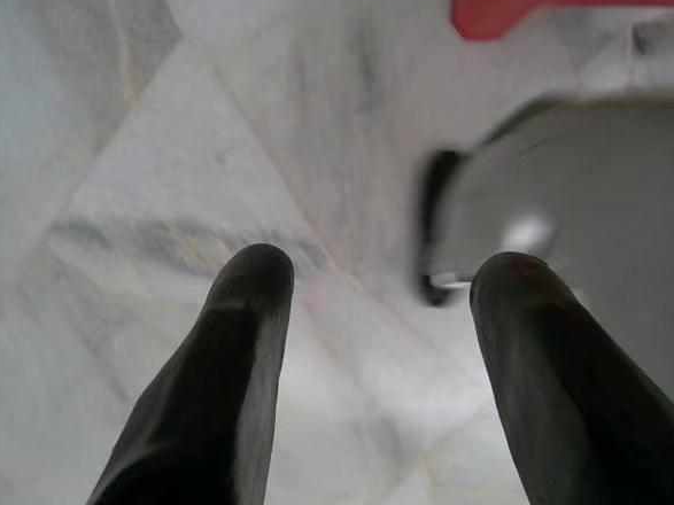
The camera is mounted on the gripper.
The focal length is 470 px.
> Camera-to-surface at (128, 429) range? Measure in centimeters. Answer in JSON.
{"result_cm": 5.9}
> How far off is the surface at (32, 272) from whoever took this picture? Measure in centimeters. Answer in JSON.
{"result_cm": 66.7}
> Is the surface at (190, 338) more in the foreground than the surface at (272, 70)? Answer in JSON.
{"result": true}
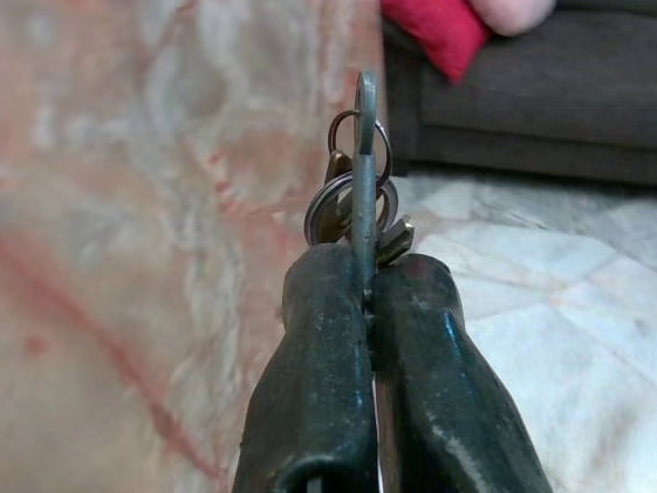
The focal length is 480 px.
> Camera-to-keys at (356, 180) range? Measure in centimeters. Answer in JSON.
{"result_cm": 10.2}
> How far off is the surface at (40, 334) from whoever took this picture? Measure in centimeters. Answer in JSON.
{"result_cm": 23.6}
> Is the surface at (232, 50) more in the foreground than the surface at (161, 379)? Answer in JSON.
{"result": false}
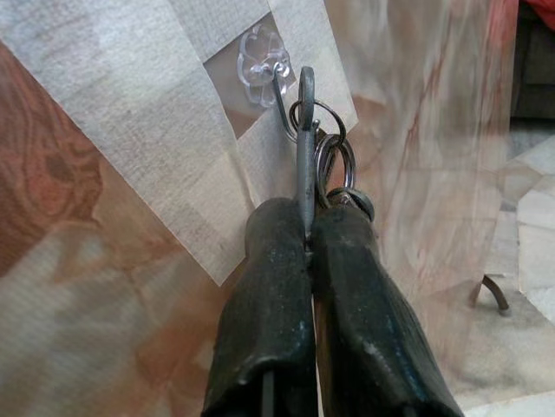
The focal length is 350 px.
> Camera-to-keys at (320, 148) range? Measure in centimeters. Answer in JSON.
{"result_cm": 11.7}
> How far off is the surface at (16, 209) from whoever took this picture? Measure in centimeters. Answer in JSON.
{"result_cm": 6.6}
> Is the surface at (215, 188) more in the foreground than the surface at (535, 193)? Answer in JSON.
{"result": true}
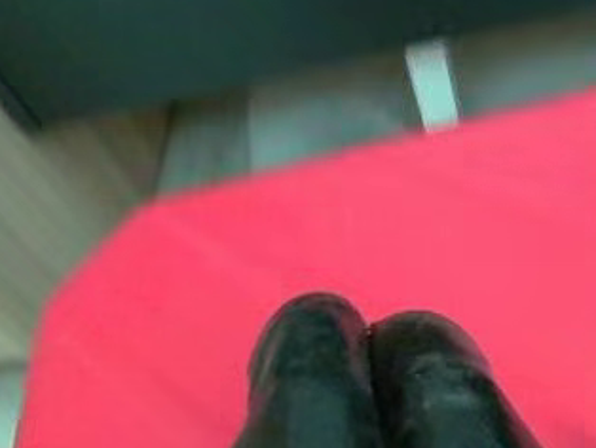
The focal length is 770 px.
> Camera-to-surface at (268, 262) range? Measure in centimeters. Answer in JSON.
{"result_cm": 21.5}
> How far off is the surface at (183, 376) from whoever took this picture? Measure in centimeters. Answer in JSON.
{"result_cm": 20.0}
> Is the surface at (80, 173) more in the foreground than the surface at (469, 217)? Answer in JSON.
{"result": false}
